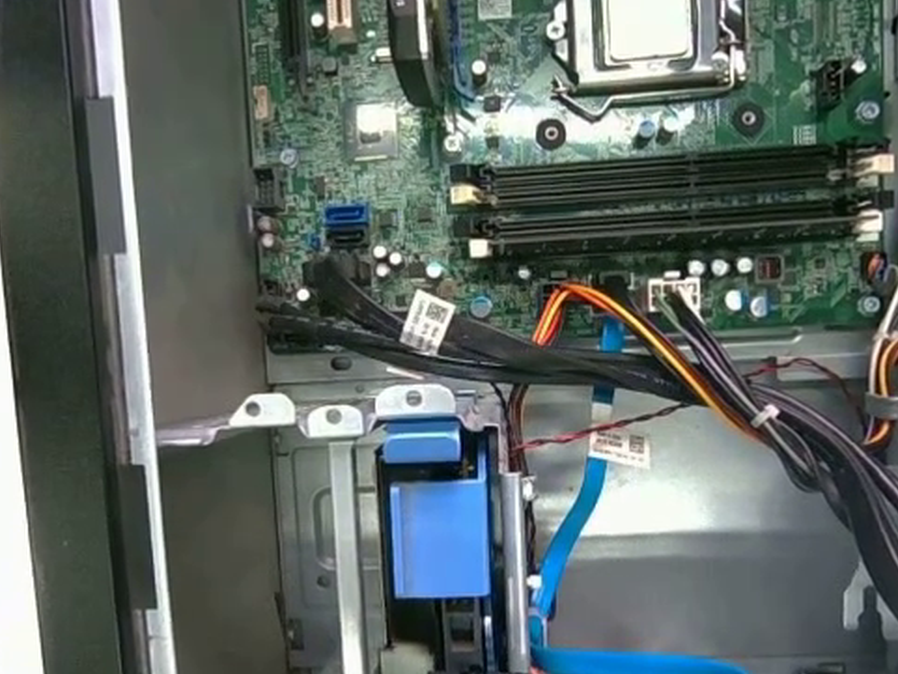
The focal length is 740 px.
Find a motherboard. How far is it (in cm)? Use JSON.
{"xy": [488, 133], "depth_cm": 29.5}
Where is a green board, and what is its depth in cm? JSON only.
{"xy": [811, 12], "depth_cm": 28.0}
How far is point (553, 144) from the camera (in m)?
0.292
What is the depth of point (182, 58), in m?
0.239
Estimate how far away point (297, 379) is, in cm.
32.0
